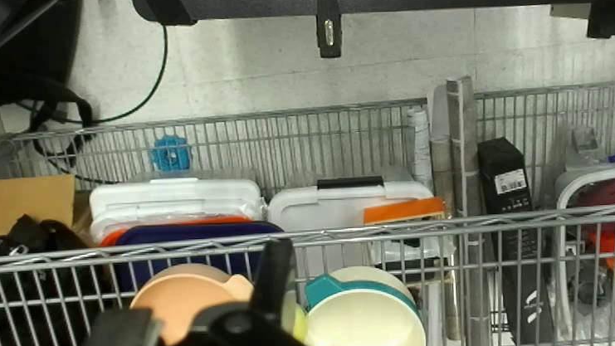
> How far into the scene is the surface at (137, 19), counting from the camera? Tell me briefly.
That's 4 feet.
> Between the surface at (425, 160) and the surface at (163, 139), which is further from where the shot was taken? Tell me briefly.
The surface at (163, 139), by depth.
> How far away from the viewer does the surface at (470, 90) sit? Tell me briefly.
Depth: 4 feet.
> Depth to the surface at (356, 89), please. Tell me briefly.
It's about 4 feet away.
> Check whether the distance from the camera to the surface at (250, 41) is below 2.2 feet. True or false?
False
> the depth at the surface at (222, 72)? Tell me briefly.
The camera is 4 feet from the surface at (222, 72).
